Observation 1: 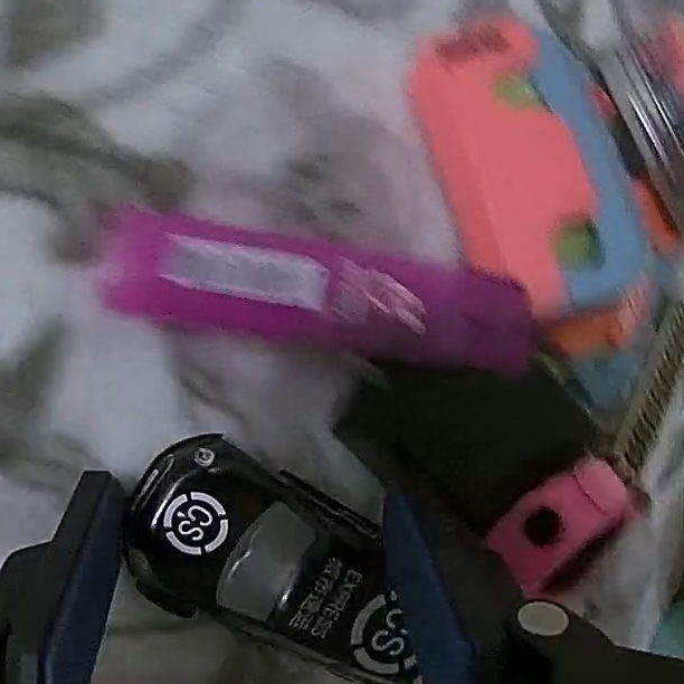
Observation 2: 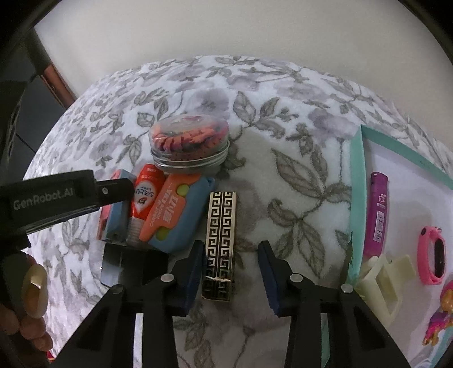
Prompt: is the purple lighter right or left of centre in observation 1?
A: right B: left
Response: B

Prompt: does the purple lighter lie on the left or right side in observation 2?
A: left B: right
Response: B

